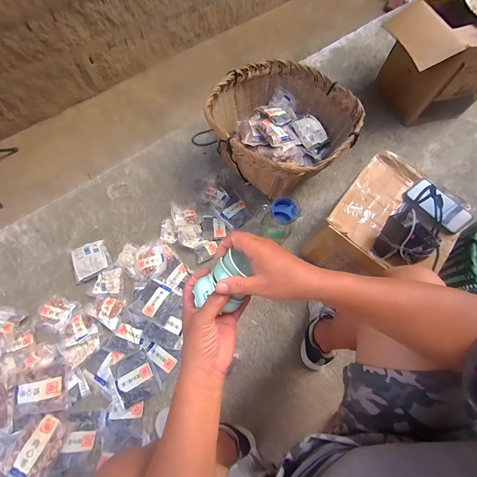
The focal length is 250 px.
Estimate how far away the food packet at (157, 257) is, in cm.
91.6
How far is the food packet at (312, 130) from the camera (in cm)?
99.4
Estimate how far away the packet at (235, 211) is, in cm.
101.4
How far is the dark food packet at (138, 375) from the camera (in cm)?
76.3
